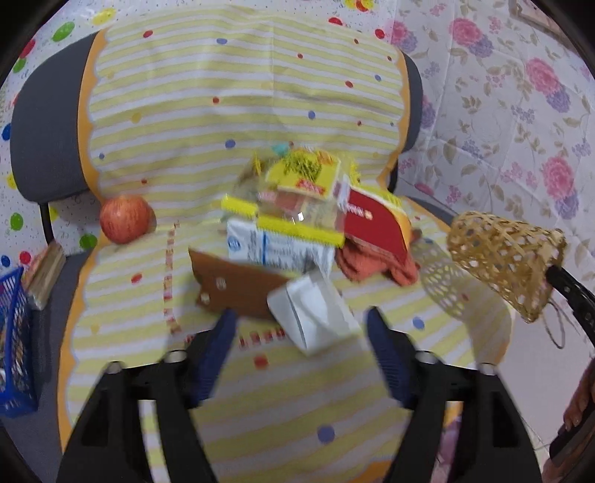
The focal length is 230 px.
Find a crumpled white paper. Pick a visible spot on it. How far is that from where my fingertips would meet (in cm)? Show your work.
Where the fingertips would meet: at (298, 313), depth ~ 13.1 cm
Crumpled white paper: at (316, 312), depth ~ 17.1 cm
Ahead = object depth - fingertip depth = 17.1 - 13.1 = 4.0 cm
Right of the fingertips ~ 1.3 cm
Down from the fingertips ~ 1.1 cm
Straight-line distance = sqrt(ahead**2 + right**2 + down**2) = sqrt(4.0**2 + 1.3**2 + 1.1**2) = 4.3 cm
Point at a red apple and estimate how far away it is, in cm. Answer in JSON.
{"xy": [125, 219], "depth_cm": 23.5}
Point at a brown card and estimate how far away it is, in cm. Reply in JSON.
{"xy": [234, 290], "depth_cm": 18.2}
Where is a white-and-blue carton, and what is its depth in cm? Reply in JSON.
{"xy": [275, 249], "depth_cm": 21.4}
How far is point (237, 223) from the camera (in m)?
0.215
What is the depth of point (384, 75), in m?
0.322
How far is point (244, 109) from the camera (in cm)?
26.3
